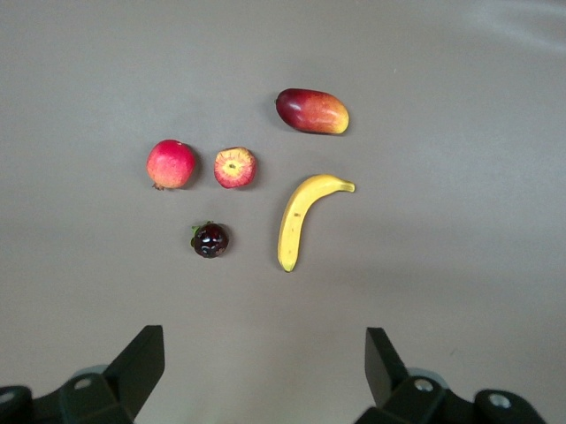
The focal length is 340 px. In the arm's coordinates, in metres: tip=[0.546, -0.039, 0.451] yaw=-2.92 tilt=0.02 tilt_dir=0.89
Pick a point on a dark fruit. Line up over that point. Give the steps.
Dark fruit: pixel (209, 242)
Going straight down, the gripper lands at: (283, 228)
Error right in the picture ≈ -0.124 m
Error up in the picture ≈ -0.020 m
Picture right, in the arm's axes = (cos(yaw), sin(yaw)) = (cos(-2.92), sin(-2.92)) = (-0.976, -0.220)
Picture up, in the arm's axes = (-sin(yaw), cos(yaw)) = (0.220, -0.976)
Move = error right × picture right + error up × picture up = -0.124 × (-0.976, -0.220) + (-0.020) × (0.220, -0.976) = (0.117, 0.047) m
Target = tip + move = (0.546, -0.039) + (0.117, 0.047) = (0.663, 0.008) m
Length of the move = √(0.117² + 0.047²) = 0.126 m
Lined up before moving (within 0.02 m)? 0.126 ≥ 0.02, so no
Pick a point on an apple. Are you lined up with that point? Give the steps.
Apple: pixel (234, 163)
Going straight down, the gripper lands at: (283, 228)
Error right in the picture ≈ -0.073 m
Error up in the picture ≈ 0.108 m
Picture right, in the arm's axes = (cos(yaw), sin(yaw)) = (cos(-2.92), sin(-2.92)) = (-0.976, -0.220)
Picture up, in the arm's axes = (-sin(yaw), cos(yaw)) = (0.220, -0.976)
Move = error right × picture right + error up × picture up = -0.073 × (-0.976, -0.220) + 0.108 × (0.220, -0.976) = (0.095, -0.089) m
Target = tip + move = (0.546, -0.039) + (0.095, -0.089) = (0.641, -0.128) m
Length of the move = √(0.095² + (-0.089)²) = 0.130 m
Lined up (within 0.02 m)? 0.130 ≥ 0.02, so no
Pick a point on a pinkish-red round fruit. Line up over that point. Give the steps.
Pinkish-red round fruit: pixel (170, 165)
Going straight down, the gripper lands at: (283, 228)
Error right in the picture ≈ -0.175 m
Error up in the picture ≈ 0.107 m
Picture right, in the arm's axes = (cos(yaw), sin(yaw)) = (cos(-2.92), sin(-2.92)) = (-0.976, -0.220)
Picture up, in the arm's axes = (-sin(yaw), cos(yaw)) = (0.220, -0.976)
Move = error right × picture right + error up × picture up = -0.175 × (-0.976, -0.220) + 0.107 × (0.220, -0.976) = (0.194, -0.066) m
Target = tip + move = (0.546, -0.039) + (0.194, -0.066) = (0.740, -0.105) m
Length of the move = √(0.194² + (-0.066)²) = 0.205 m
Lined up before moving (within 0.02 m)? 0.205 ≥ 0.02, so no
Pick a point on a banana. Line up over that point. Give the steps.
Banana: pixel (315, 187)
Going straight down, the gripper lands at: (283, 228)
Error right in the picture ≈ 0.055 m
Error up in the picture ≈ 0.068 m
Picture right, in the arm's axes = (cos(yaw), sin(yaw)) = (cos(-2.92), sin(-2.92)) = (-0.976, -0.220)
Picture up, in the arm's axes = (-sin(yaw), cos(yaw)) = (0.220, -0.976)
Move = error right × picture right + error up × picture up = 0.055 × (-0.976, -0.220) + 0.068 × (0.220, -0.976) = (-0.039, -0.078) m
Target = tip + move = (0.546, -0.039) + (-0.039, -0.078) = (0.507, -0.117) m
Length of the move = √((-0.039)² + (-0.078)²) = 0.087 m
Lined up before moving (within 0.02 m)? 0.087 ≥ 0.02, so no
